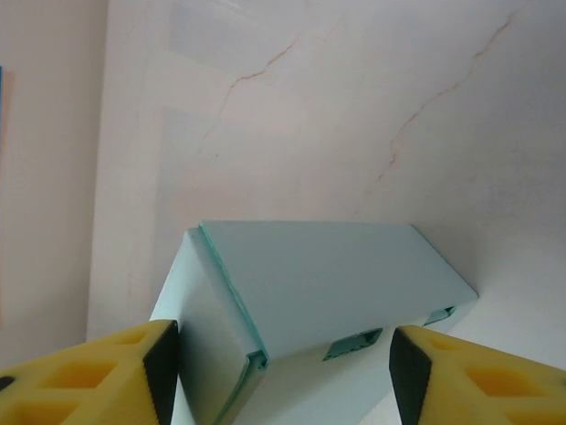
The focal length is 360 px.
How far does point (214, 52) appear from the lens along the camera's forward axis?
0.297 m

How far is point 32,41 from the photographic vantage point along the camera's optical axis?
565 millimetres

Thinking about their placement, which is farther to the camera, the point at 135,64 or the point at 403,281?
the point at 135,64

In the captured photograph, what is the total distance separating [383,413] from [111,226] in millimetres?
459

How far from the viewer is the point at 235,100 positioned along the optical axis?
0.270 metres

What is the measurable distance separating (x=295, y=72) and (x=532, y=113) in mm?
134

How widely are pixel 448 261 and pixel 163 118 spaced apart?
1.059 ft

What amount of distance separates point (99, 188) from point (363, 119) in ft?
1.678

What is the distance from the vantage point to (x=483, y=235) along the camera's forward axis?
13.2 centimetres

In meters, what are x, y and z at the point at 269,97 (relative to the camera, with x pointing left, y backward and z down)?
(0.009, -0.237, -0.076)

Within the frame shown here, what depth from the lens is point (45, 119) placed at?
58.0cm

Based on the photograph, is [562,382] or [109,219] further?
[109,219]

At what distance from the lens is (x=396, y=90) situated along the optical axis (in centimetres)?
16.4

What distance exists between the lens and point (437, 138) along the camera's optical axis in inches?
5.81

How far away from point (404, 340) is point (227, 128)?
0.224 metres

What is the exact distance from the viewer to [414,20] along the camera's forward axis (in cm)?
15.8

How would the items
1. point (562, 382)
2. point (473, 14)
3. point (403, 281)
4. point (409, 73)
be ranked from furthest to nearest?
point (409, 73)
point (473, 14)
point (403, 281)
point (562, 382)

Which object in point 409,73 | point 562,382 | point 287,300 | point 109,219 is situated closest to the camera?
point 562,382

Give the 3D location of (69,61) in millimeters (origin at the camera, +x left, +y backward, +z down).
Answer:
(357, -597, -252)

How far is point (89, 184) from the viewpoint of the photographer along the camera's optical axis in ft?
2.049

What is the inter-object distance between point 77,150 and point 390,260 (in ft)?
2.088

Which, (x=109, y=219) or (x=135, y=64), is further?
(x=109, y=219)

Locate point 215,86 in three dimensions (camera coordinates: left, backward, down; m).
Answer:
(0.055, -0.293, -0.103)
